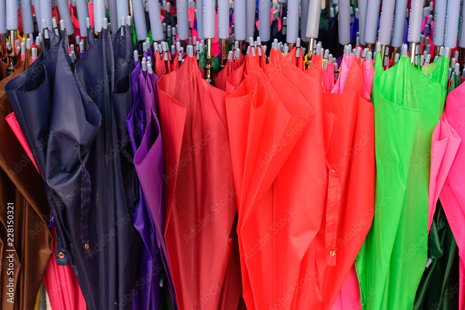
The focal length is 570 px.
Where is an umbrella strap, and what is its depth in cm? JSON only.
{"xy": [332, 214], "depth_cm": 106.3}
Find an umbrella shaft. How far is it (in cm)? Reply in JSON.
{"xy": [209, 63], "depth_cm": 112.0}
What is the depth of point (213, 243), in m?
1.081
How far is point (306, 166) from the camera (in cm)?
105.5
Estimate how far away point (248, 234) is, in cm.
107.0
